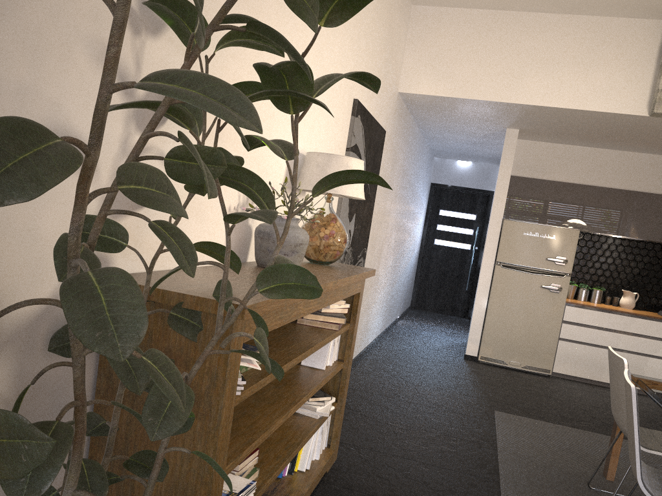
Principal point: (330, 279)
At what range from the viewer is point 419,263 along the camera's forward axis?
1031cm

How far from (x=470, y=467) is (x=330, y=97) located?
8.10 ft

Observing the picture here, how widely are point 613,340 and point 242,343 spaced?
5898 mm

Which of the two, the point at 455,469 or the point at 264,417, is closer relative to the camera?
the point at 264,417

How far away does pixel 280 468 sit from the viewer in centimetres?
239

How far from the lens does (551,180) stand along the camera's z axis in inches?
264

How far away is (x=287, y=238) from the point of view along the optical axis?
2428 mm

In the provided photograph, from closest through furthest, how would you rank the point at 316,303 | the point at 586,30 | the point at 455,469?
the point at 316,303, the point at 455,469, the point at 586,30

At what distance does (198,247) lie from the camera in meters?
1.69

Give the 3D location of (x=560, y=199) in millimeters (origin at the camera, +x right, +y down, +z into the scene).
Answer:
(2681, -932, 6696)

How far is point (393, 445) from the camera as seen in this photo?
12.5ft

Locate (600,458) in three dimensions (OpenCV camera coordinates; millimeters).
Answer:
(1954, 1296, 4145)

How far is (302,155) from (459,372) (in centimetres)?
373

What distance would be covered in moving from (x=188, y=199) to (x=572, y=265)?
5667mm

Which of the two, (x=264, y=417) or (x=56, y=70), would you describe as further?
(x=264, y=417)

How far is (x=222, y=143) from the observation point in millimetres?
2220

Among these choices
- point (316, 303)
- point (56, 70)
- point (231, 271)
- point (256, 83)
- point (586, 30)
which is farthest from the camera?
point (586, 30)

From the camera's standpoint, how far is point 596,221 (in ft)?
21.7

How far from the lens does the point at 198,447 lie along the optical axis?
161 cm

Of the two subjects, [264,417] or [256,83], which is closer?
[256,83]

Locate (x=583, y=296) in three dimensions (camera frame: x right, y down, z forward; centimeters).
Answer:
(303, 21, 687)

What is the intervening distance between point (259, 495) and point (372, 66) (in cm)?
333

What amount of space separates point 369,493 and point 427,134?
5721 mm
